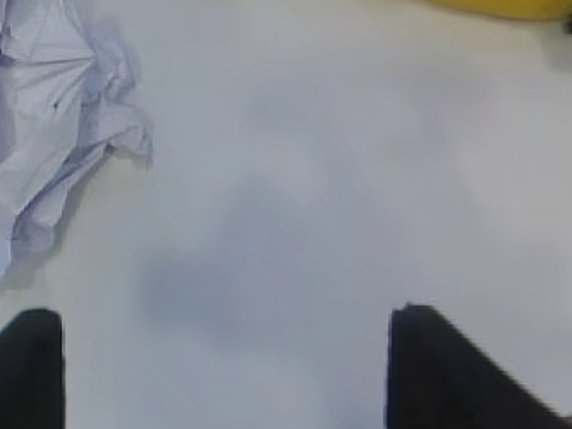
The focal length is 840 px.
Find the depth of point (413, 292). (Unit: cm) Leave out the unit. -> 36.4
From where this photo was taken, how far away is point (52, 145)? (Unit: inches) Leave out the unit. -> 11.7
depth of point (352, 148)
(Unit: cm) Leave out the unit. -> 37.9
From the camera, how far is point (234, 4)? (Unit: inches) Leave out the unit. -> 15.3
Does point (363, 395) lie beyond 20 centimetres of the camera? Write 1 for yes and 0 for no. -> 1
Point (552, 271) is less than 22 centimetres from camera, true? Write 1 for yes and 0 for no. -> 0
